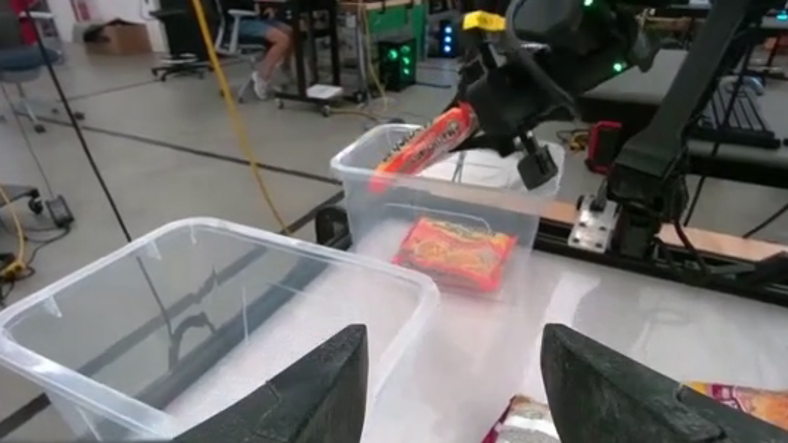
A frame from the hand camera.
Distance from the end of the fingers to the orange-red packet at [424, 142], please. 16.8 in
